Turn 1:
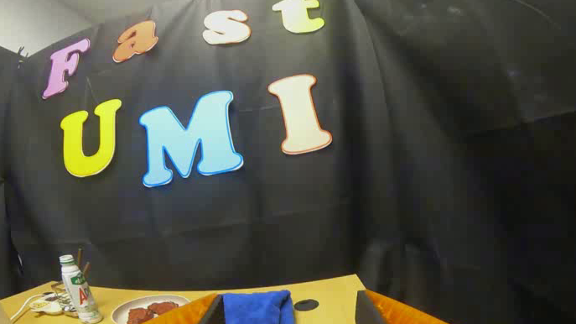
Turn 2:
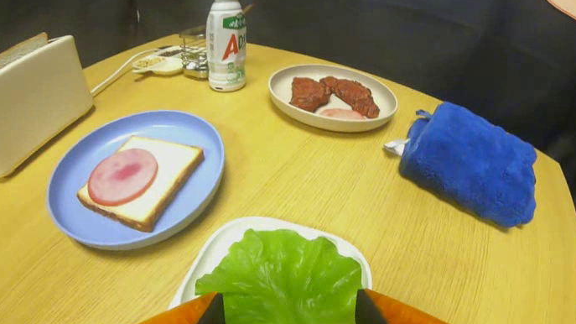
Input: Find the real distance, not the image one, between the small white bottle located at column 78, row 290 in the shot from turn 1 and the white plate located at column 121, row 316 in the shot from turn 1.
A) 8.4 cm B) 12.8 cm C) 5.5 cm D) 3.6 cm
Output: B)
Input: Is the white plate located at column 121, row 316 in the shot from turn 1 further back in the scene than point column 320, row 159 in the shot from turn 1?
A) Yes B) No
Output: B)
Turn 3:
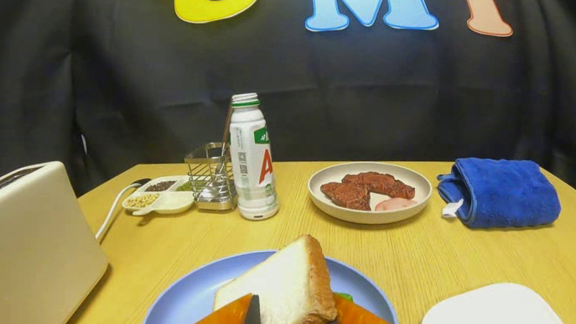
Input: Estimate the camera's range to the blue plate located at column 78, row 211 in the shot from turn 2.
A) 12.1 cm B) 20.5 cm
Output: B)
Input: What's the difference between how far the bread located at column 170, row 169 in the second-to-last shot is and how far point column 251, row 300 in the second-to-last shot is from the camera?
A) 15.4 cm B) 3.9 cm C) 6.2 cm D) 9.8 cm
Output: D)
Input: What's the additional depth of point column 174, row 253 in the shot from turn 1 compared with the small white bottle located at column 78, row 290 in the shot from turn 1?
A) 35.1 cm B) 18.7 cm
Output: A)
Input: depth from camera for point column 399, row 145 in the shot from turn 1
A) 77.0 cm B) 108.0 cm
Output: A)
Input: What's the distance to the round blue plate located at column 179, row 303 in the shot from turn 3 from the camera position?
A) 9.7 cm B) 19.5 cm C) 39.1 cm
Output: B)
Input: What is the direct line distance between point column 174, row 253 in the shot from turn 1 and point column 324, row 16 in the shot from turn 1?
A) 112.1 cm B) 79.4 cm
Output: A)
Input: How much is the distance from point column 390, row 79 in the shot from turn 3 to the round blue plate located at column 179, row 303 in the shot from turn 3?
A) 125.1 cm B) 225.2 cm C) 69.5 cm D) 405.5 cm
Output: C)
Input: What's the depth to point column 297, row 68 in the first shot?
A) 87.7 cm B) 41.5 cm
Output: A)
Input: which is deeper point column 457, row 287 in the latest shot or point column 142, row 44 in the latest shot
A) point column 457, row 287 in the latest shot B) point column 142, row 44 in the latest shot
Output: B)
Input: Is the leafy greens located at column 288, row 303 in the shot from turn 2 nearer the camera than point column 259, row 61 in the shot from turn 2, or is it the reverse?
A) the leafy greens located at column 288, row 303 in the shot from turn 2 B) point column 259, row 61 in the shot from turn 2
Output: A)
